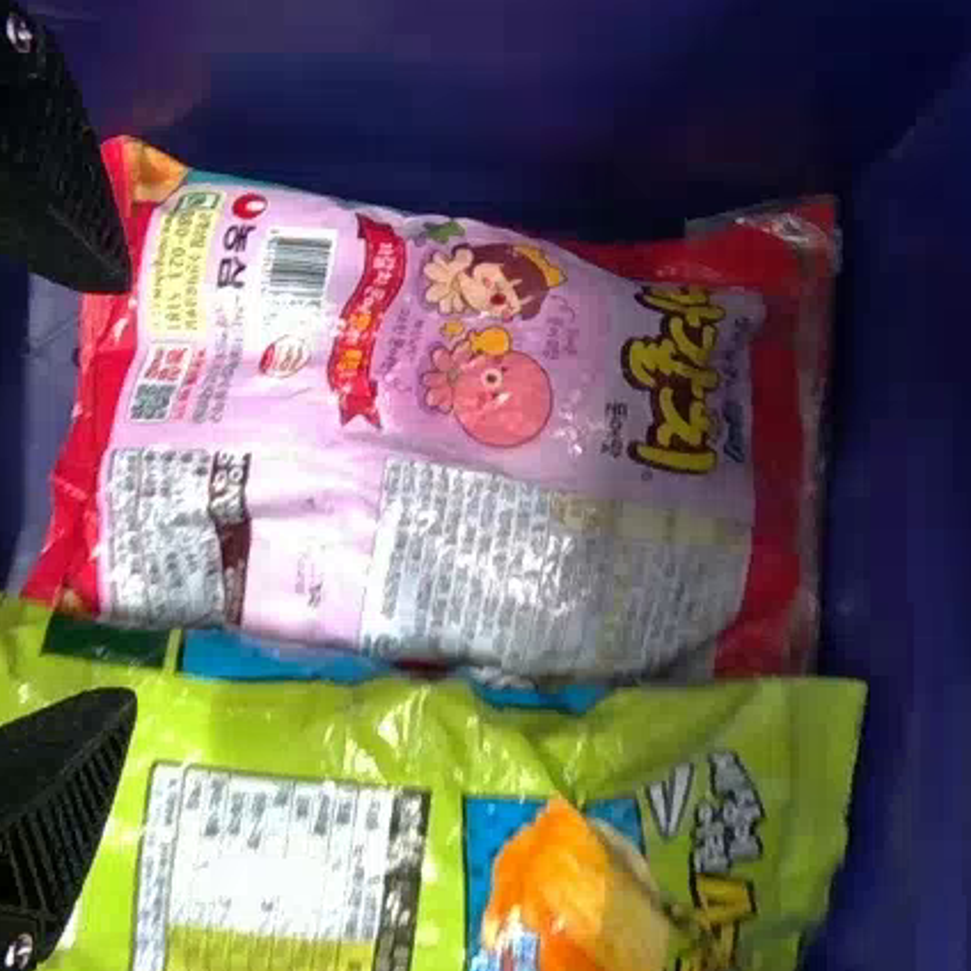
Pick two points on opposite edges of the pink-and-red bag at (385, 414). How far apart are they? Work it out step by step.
Real size ≈ 21.9 cm
Edges: (79, 389), (821, 451)
Size in pixels = sqrt((821 - 79)^2 + (451 - 389)^2) = 745 px
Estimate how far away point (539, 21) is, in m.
0.225
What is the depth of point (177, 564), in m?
0.241
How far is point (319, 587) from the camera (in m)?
0.241
